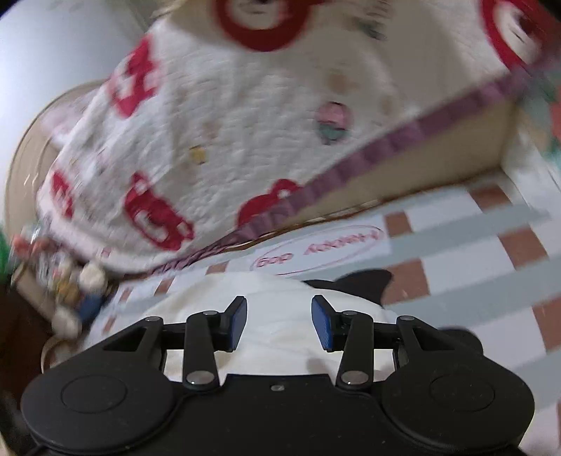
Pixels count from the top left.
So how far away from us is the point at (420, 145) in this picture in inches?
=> 15.9
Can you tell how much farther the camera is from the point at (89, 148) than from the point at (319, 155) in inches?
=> 4.7
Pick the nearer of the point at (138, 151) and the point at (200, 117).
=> point at (200, 117)
